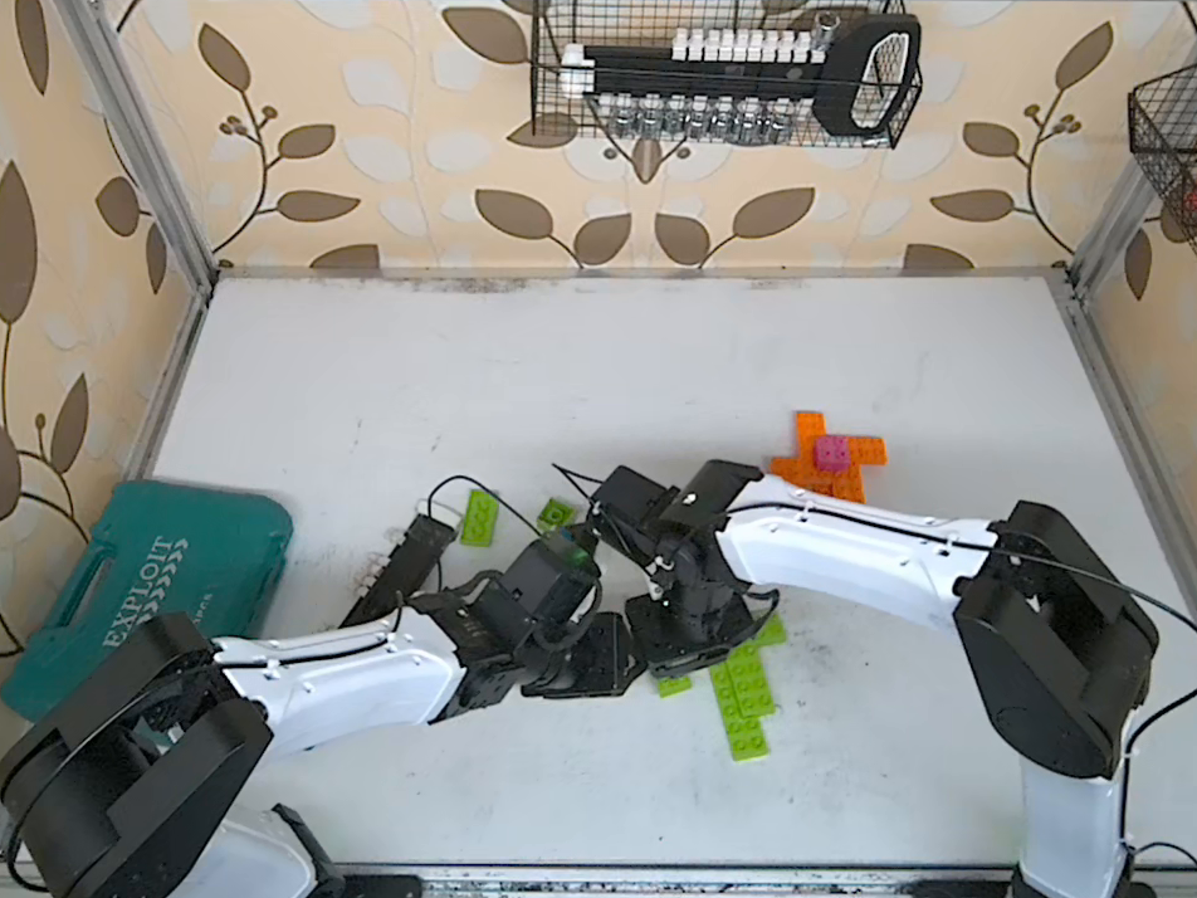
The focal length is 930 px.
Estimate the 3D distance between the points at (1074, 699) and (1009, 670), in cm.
3.7
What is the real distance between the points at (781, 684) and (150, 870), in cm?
60.0
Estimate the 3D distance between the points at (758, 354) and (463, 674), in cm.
63.9
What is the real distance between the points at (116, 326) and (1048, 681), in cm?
99.9
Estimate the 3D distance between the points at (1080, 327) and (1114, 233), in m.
0.127
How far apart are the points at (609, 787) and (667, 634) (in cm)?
16.7
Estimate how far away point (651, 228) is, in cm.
121.4
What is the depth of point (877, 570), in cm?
54.8
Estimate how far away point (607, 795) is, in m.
0.827
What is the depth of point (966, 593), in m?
0.496
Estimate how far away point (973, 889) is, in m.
0.770
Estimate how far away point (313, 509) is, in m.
1.010
